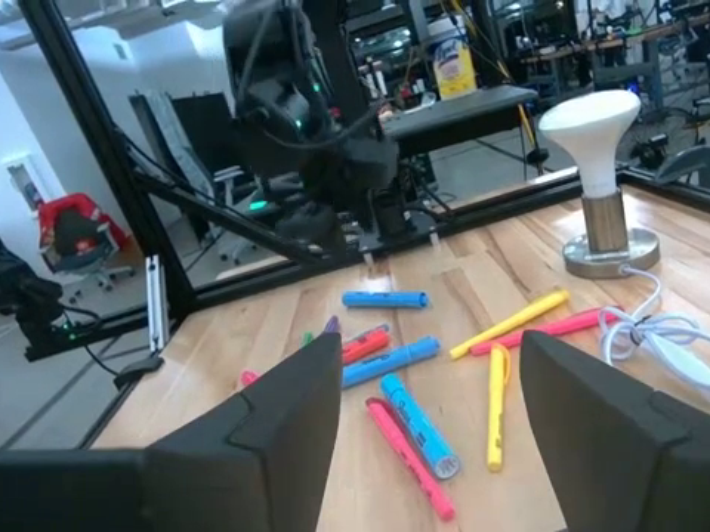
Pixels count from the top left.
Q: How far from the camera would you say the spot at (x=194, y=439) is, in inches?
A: approx. 2.4 inches
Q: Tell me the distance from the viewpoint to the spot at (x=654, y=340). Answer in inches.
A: approx. 12.4 inches
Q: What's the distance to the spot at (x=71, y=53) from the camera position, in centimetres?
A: approx. 67.5 centimetres
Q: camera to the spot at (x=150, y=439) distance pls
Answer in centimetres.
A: approx. 47.7 centimetres
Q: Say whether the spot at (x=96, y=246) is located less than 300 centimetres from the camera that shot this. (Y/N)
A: N
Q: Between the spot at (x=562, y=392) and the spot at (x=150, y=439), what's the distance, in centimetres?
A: approx. 48.2 centimetres
